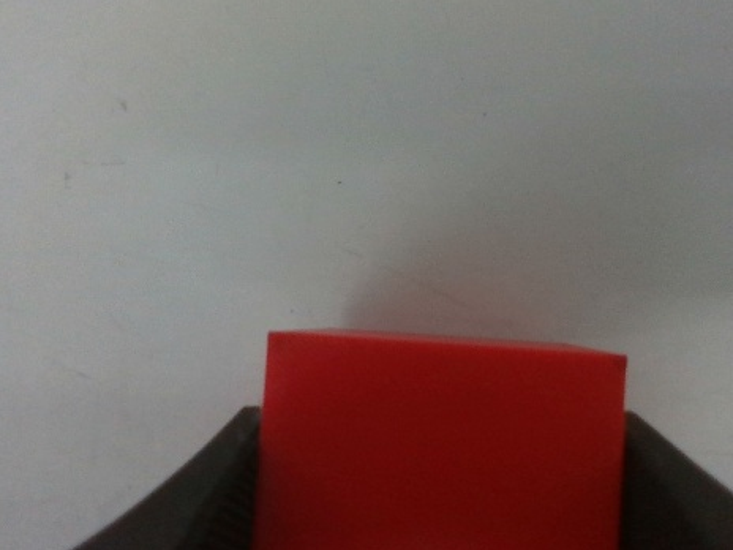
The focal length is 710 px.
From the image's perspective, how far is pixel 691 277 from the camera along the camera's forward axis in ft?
0.516

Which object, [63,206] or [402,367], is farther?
[63,206]

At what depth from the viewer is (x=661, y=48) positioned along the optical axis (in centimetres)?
15.8

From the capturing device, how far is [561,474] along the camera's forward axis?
0.325 ft

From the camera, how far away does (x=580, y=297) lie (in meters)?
0.159

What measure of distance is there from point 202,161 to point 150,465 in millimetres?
70

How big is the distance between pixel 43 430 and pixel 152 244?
0.051 m

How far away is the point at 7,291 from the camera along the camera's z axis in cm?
16.9

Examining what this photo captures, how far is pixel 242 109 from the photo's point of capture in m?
0.159

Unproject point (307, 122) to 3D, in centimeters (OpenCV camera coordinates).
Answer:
(-1.3, -3.4, 15.8)

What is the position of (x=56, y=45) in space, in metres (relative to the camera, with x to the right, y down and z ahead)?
(-0.069, -0.052, 0.163)

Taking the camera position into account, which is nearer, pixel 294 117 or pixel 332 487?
pixel 332 487

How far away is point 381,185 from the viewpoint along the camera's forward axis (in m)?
0.157

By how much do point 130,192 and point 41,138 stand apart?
2.4 cm

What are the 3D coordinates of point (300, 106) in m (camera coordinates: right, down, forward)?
(-0.014, -0.037, 0.158)

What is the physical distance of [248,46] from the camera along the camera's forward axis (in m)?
0.158

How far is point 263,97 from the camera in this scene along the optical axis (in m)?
0.158

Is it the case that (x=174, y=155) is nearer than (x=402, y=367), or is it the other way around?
(x=402, y=367)

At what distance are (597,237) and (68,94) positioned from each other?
12.3cm

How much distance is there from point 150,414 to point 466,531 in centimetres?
9.1

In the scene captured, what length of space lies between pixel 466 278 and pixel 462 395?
2.39 inches
